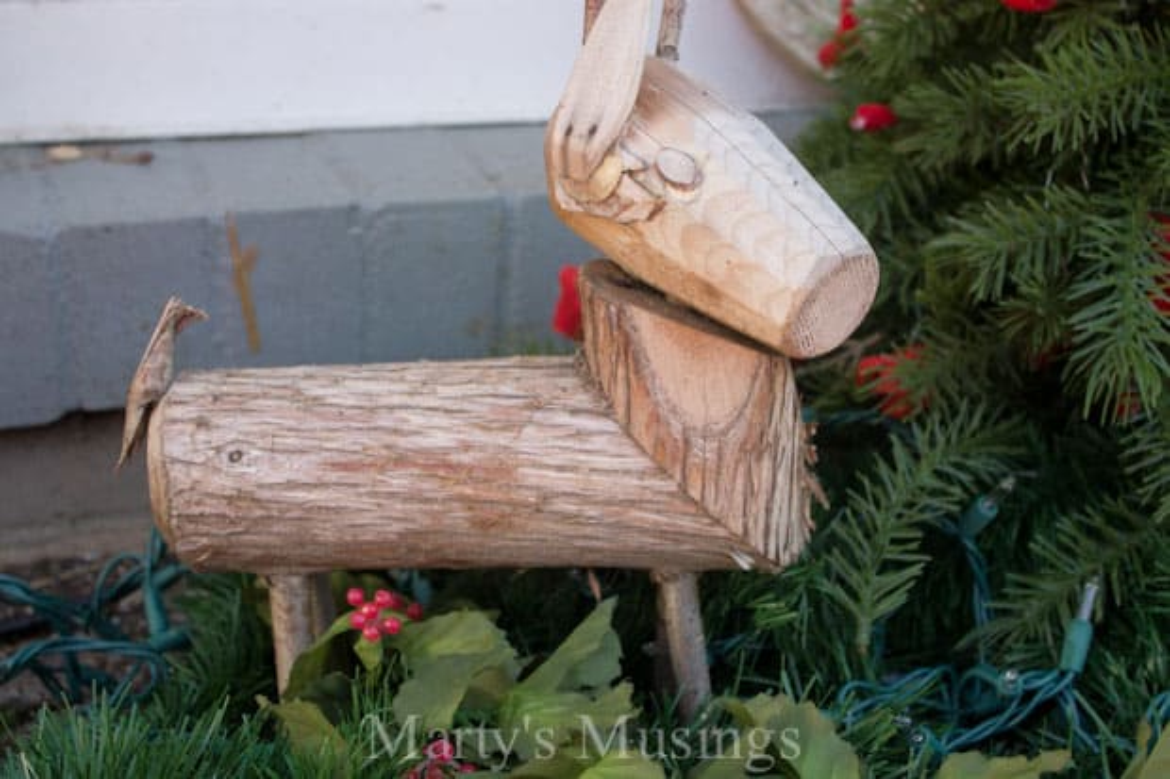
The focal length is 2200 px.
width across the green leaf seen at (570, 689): 43 millimetres
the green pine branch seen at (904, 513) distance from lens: 1169 millimetres
